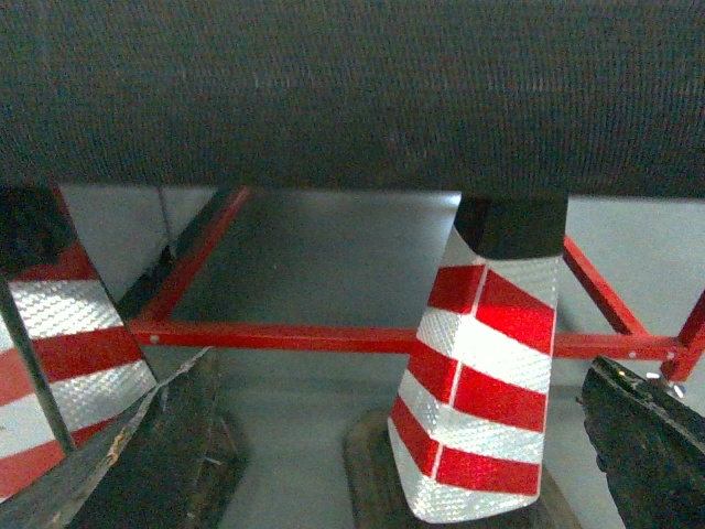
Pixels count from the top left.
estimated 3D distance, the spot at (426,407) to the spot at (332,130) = 55 centimeters
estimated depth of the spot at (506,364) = 55 centimeters
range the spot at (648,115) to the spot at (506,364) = 47 centimeters
